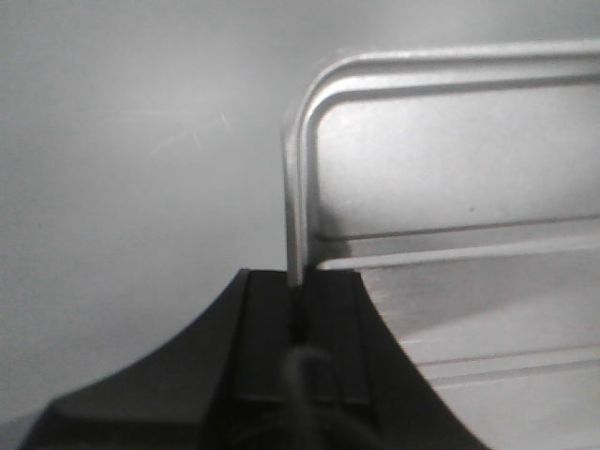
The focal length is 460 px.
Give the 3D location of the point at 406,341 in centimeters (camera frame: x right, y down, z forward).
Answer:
(4.0, 4.7, 15.8)

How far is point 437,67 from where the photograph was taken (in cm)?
13.0

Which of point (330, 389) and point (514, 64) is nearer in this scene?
point (330, 389)

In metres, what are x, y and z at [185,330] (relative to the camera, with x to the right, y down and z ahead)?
(-0.020, 0.024, 0.088)

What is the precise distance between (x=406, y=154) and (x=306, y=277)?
0.170ft

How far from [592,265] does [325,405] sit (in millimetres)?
121

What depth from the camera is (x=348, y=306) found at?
10.0 cm

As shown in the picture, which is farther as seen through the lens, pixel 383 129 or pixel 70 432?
pixel 383 129

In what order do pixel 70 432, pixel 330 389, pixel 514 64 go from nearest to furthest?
pixel 70 432 < pixel 330 389 < pixel 514 64

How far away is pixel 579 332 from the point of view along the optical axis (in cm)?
16.3

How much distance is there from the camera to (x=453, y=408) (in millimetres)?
173

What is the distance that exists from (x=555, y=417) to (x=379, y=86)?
15.0 centimetres

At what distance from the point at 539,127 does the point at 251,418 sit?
119mm

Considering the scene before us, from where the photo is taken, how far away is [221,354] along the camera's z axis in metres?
0.08

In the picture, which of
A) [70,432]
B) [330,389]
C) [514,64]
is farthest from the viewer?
[514,64]

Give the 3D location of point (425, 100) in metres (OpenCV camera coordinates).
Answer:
(0.040, -0.030, 0.135)

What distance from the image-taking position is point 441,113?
5.40 inches

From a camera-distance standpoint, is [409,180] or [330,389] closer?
[330,389]

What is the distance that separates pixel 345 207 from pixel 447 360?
69mm

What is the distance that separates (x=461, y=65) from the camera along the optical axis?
0.13 m

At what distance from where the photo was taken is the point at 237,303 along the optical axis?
10.0cm

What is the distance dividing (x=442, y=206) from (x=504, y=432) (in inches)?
4.22

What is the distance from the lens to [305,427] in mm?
72
